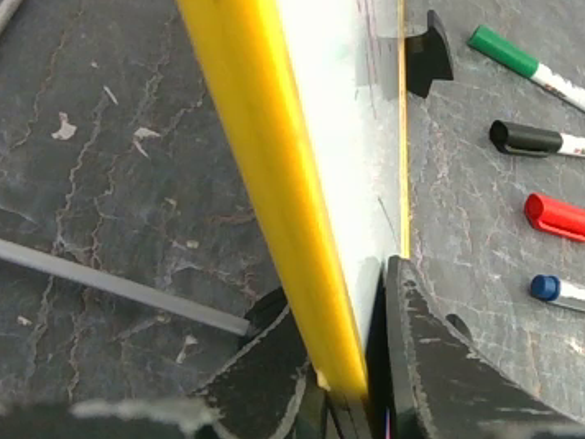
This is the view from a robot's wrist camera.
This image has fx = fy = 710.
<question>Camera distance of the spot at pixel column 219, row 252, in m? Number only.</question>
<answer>0.222</answer>
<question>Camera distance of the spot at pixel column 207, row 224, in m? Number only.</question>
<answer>0.226</answer>
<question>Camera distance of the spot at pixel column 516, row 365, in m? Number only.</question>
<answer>0.254</answer>
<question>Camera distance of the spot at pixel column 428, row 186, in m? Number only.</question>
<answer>0.287</answer>
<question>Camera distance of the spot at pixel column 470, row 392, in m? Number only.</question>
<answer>0.080</answer>
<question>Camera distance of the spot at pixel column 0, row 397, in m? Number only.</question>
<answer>0.174</answer>
